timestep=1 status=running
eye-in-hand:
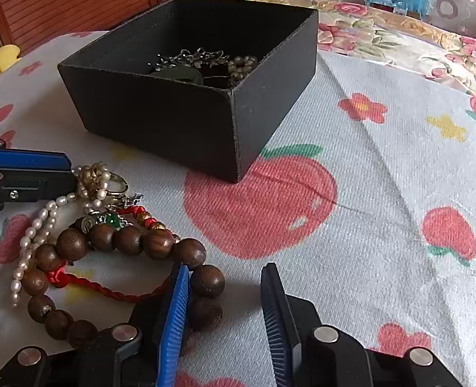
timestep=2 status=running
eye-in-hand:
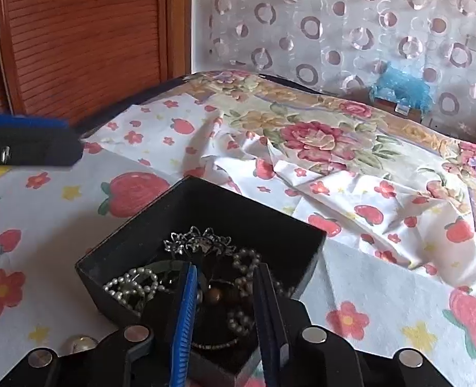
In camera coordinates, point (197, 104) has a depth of 110.2cm.
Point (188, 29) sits 208.7cm from the camera.
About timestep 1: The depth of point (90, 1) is 88.7cm.
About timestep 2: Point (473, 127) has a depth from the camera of 152.3cm.
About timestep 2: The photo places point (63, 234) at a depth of 28.2cm.
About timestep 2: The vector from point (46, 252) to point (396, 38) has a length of 198.2cm.
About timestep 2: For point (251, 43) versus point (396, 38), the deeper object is point (251, 43).
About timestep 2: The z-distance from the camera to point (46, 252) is 26.2cm.
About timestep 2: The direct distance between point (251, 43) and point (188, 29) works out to 49.7cm.
